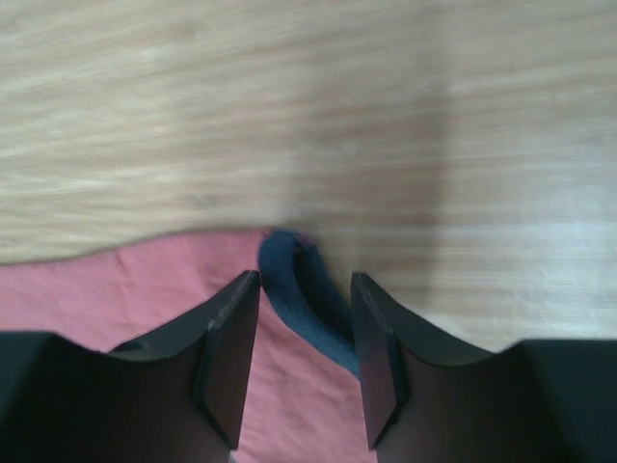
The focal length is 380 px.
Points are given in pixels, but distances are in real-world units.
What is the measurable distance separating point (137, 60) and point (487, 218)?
152 mm

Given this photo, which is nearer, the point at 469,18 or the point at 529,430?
the point at 529,430

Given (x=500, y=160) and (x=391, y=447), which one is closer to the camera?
(x=391, y=447)

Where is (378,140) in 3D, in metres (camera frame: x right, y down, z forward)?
(0.024, -0.032, 0.133)

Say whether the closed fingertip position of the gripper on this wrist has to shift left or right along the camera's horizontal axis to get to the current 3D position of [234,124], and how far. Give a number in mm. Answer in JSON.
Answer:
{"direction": "left", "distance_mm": 27}

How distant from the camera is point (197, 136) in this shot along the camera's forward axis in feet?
0.518

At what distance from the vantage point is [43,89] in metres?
0.179

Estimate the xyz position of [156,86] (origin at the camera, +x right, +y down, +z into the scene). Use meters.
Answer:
(-0.065, -0.061, 0.158)

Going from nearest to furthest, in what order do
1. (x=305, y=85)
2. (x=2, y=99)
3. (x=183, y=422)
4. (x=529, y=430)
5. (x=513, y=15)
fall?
(x=529, y=430), (x=183, y=422), (x=513, y=15), (x=305, y=85), (x=2, y=99)

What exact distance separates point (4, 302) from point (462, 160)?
0.941 feet

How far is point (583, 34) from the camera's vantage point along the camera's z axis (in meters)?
0.105

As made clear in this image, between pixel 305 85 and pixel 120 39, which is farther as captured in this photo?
pixel 120 39

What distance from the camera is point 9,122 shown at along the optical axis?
194 mm

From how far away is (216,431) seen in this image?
83 mm

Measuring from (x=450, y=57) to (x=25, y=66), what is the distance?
7.57 inches

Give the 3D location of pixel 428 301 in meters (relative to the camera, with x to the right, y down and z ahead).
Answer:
(0.045, 0.027, 0.144)

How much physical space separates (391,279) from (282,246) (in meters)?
0.045

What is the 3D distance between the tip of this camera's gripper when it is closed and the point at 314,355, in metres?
0.043

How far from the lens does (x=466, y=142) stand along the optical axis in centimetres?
12.3

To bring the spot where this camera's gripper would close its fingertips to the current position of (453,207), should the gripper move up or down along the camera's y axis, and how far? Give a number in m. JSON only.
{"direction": "up", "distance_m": 0.026}

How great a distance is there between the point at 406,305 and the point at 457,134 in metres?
0.066

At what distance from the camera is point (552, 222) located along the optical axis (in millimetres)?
121

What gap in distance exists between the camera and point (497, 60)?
0.114m

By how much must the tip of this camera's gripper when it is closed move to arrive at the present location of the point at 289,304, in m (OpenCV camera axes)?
(-0.005, 0.012, 0.004)

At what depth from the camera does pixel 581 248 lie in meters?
0.121

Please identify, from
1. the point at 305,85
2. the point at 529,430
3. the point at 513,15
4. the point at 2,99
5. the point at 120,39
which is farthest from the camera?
the point at 2,99

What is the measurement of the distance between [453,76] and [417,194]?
1.56 inches
